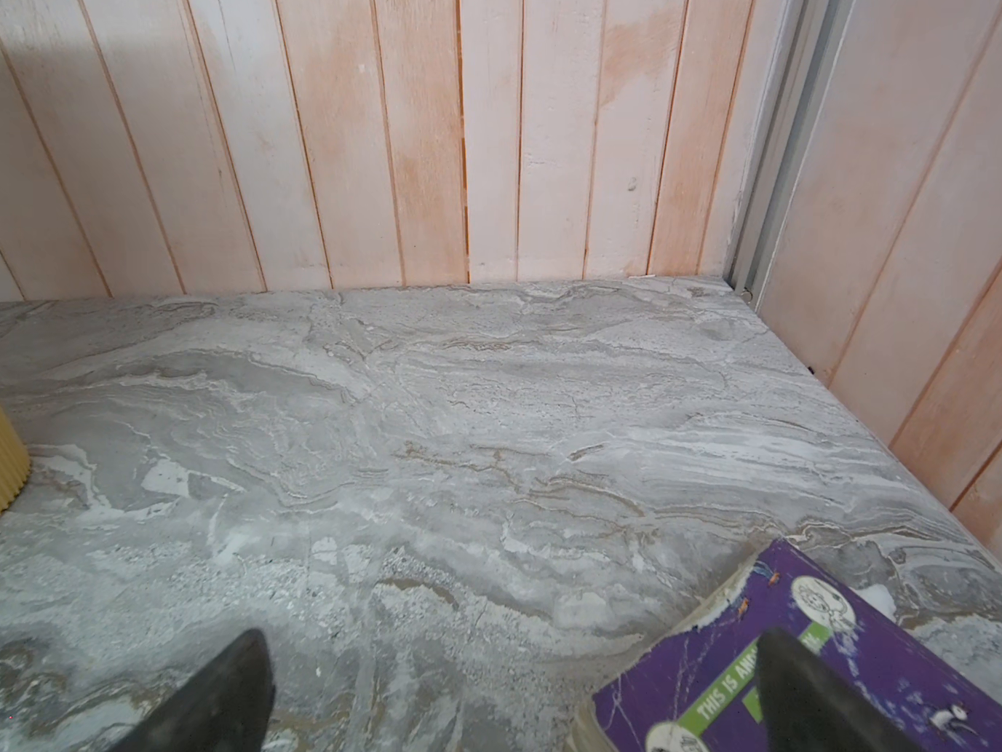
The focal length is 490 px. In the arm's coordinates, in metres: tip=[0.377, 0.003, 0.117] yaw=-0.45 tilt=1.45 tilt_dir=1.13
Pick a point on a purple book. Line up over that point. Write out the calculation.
Purple book: at (673, 720)
Where the gripper would land: below the image
Gap right in the image ≈ 0.052 m
Gap up in the image ≈ 0.022 m
Image right, in the arm's axes = (cos(yaw), sin(yaw)) = (cos(-0.45), sin(-0.45)) = (0.900, -0.435)
Image up, in the arm's axes = (-sin(yaw), cos(yaw)) = (0.435, 0.900)
Move = gap right × image right + gap up × image up = 0.052 × (0.900, -0.435) + 0.022 × (0.435, 0.900) = (0.056, -0.003) m
Target = tip + move = (0.377, 0.003) + (0.056, -0.003) = (0.433, 0.000) m
Distance to move = √(0.056² + (-0.003)²) = 0.056 m
Already lined up (within 0.02 m)? 0.056 ≥ 0.02, so no
